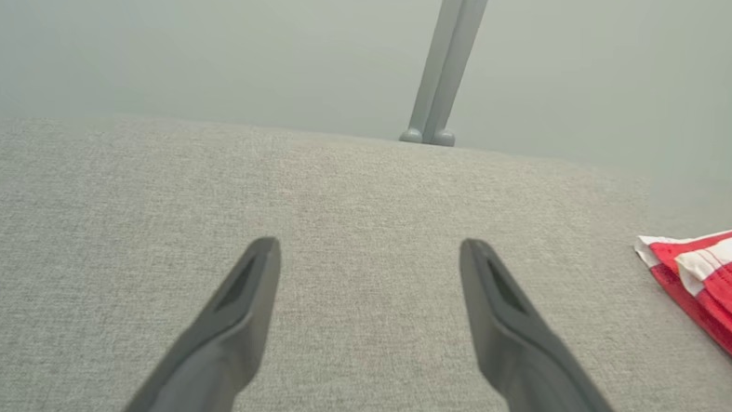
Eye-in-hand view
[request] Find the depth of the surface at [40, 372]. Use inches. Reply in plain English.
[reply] Around 6.4 inches.
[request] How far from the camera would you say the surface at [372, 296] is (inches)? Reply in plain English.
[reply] Its depth is about 9.0 inches.
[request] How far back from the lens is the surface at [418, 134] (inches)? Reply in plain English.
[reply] Somewhere near 30.7 inches.
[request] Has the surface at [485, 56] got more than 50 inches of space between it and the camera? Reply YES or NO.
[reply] NO
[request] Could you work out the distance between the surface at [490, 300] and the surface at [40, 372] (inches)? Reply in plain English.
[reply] I get 6.7 inches.
